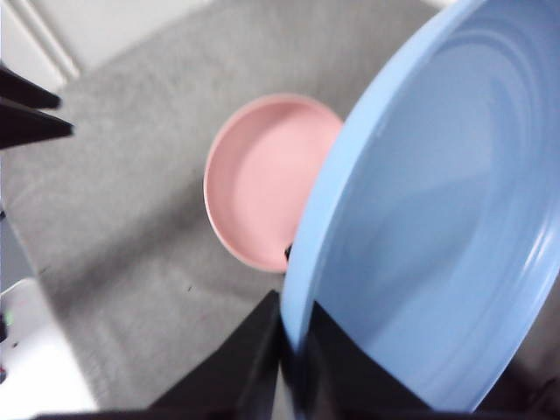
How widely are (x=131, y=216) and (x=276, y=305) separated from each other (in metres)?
0.509

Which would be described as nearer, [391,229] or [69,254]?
[391,229]

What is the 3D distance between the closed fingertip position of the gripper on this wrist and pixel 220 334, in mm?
374

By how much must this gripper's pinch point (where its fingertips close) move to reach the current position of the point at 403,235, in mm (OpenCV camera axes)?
(45, -19, 32)

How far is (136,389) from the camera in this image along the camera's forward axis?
0.449 m

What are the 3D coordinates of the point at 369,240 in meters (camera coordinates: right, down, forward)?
(0.030, 0.012, 0.145)

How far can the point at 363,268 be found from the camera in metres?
0.147

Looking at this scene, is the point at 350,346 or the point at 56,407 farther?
the point at 56,407

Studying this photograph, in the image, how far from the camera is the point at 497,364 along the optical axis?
0.205m

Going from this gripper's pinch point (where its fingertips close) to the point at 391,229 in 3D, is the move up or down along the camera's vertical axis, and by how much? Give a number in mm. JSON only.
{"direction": "up", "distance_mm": 22}

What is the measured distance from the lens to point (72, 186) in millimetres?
604

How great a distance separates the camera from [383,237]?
14.9 centimetres

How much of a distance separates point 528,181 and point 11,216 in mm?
661

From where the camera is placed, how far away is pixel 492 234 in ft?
0.643

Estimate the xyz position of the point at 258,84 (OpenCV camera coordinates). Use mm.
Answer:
(-48, -210, 665)

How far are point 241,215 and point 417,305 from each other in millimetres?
315

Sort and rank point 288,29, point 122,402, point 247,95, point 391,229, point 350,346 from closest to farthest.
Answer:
point 350,346, point 391,229, point 122,402, point 247,95, point 288,29

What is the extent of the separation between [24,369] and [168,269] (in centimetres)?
20.2

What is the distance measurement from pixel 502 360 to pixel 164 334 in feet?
1.249

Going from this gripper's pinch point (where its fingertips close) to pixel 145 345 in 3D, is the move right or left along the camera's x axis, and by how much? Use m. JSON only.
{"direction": "left", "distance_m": 0.169}

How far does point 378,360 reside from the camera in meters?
0.167

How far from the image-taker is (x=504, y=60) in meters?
0.143

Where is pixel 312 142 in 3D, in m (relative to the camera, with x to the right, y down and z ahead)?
(0.032, -0.082, 0.484)

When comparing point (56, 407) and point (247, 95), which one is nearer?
point (56, 407)

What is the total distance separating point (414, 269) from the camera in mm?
169

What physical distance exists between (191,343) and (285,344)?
15.96 inches

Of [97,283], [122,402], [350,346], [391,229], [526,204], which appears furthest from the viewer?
[97,283]
